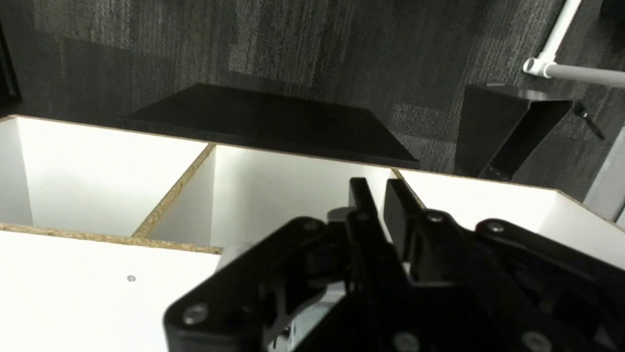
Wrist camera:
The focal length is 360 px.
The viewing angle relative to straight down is 22 deg.
